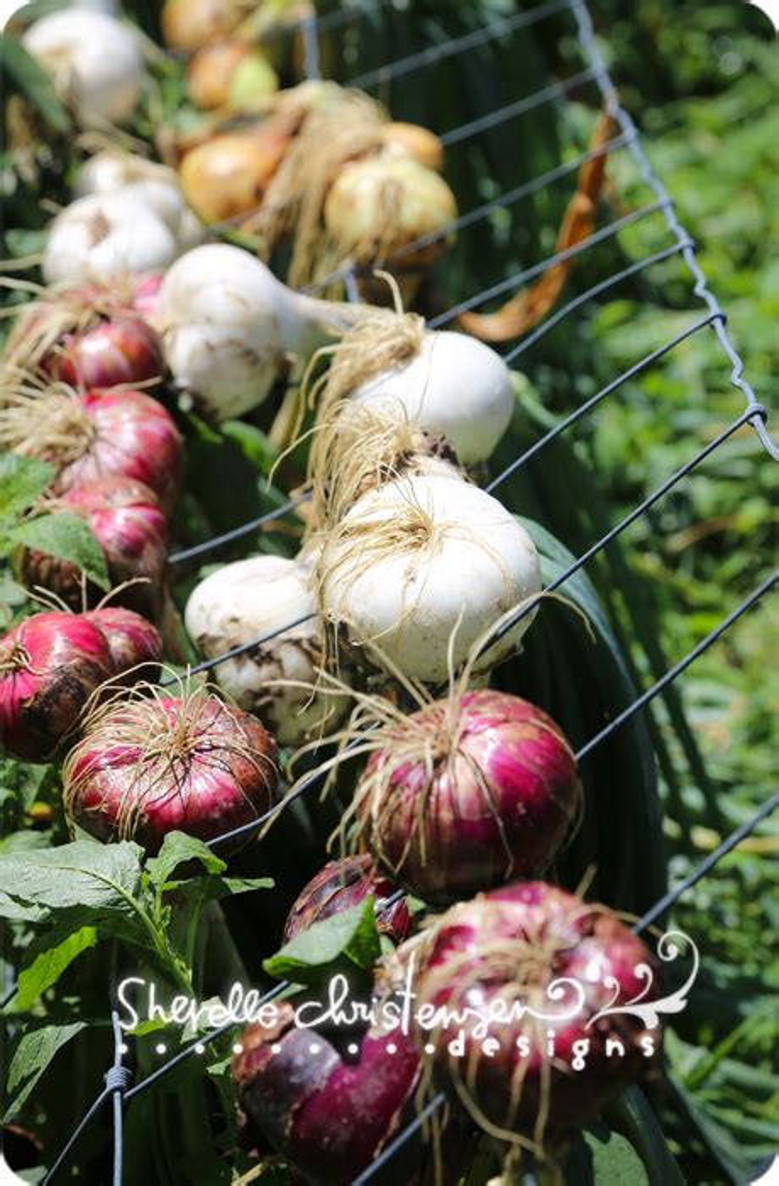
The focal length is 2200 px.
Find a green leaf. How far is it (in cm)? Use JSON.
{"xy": [329, 947], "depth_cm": 67.7}
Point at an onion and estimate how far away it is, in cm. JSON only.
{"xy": [527, 973], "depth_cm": 63.5}
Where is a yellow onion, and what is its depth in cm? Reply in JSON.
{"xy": [388, 210], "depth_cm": 130.9}
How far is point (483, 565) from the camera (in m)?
0.796
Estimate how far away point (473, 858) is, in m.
0.674
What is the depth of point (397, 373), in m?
0.975
